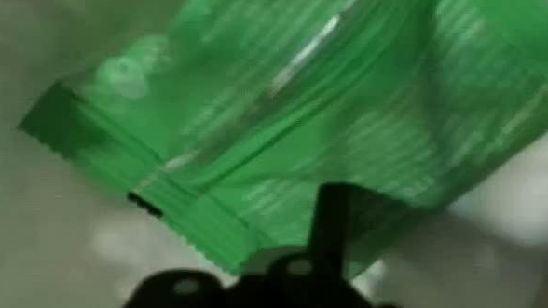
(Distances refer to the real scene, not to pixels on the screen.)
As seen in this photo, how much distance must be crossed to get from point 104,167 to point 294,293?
0.247ft

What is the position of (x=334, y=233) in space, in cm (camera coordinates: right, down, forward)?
(1.2, 1.6, 13.6)

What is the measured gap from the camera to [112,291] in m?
0.19

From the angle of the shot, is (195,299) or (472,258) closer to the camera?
(195,299)

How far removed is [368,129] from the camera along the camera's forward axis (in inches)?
5.70

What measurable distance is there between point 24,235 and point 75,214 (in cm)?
1.2

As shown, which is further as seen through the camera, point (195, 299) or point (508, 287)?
point (508, 287)

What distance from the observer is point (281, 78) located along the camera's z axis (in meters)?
0.14

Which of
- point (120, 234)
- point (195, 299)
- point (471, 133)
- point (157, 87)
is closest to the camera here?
point (195, 299)

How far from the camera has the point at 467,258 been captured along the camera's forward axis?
157mm

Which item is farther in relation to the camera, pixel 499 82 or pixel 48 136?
pixel 48 136

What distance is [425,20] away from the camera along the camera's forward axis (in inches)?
5.17

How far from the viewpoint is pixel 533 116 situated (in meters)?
0.13

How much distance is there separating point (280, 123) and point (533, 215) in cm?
6.3

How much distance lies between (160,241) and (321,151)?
2.28 inches

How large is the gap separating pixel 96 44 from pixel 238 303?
6.9 cm

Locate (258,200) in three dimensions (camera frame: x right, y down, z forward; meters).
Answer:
(-0.003, 0.011, 0.162)

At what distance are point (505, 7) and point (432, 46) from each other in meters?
0.02

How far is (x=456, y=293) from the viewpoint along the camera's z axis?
15.7 centimetres

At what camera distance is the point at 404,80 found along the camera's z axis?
5.42 inches

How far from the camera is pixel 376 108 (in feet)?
0.47

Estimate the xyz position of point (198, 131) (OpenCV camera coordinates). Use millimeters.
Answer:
(-17, -5, 158)

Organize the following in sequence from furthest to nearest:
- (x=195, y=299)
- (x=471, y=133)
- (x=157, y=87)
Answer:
(x=157, y=87) > (x=471, y=133) > (x=195, y=299)
